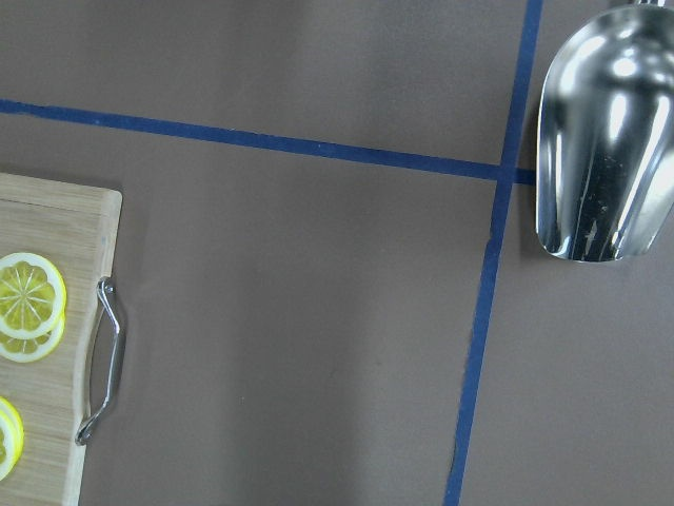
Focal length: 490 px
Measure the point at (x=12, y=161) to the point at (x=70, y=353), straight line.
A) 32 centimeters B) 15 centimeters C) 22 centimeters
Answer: B
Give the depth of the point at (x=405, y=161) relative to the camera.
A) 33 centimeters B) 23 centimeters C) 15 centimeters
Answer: A
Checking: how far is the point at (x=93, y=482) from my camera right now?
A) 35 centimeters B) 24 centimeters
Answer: A
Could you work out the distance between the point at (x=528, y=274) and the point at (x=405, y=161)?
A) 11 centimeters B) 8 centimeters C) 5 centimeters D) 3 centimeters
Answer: A
